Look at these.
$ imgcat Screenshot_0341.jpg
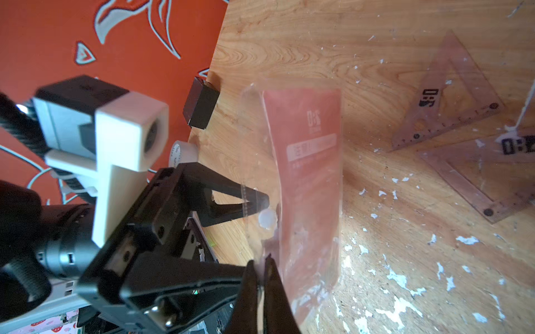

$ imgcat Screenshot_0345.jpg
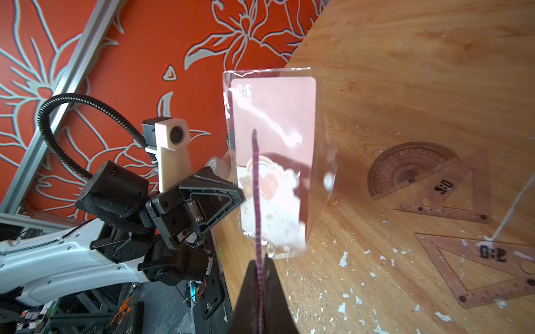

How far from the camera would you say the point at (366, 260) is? About 24.3 centimetres.
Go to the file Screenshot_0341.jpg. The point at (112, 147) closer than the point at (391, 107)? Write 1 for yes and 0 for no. 1
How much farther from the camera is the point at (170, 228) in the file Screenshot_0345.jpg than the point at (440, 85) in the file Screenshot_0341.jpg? 5.3 centimetres.
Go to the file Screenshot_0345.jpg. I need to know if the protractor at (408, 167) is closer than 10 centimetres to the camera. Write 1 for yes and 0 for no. 0
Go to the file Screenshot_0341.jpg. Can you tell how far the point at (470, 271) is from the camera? About 14.2 centimetres.
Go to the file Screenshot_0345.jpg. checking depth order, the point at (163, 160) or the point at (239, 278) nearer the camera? The point at (163, 160).
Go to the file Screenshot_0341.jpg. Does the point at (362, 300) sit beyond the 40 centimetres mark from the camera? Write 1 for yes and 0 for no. 0
